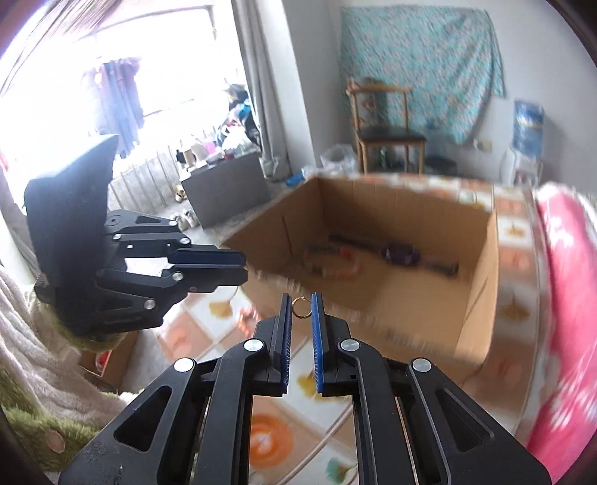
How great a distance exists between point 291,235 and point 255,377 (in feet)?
1.018

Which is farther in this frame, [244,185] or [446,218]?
[244,185]

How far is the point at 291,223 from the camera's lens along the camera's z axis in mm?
368

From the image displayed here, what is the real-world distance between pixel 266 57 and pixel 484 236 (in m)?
1.844

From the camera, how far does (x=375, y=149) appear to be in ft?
5.604

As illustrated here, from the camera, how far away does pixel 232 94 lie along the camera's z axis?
87.77 inches

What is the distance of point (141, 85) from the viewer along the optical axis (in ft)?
4.633

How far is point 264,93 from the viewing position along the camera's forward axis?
1464 mm

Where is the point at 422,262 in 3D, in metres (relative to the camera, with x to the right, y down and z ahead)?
(0.173, 0.027, 0.306)

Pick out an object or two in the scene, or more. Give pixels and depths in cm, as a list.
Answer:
- open cardboard box (481, 283): 20.1 cm
- tabletop (269, 421): 18.9 cm

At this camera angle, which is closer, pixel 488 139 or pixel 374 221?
pixel 374 221

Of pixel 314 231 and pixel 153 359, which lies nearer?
pixel 153 359

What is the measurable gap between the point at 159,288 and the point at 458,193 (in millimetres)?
577

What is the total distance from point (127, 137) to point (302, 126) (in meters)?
1.383

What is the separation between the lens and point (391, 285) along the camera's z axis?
0.291 meters

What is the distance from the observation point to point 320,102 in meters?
1.546

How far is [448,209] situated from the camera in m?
0.267

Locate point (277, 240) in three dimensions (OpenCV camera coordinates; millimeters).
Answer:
(-42, -6, 352)
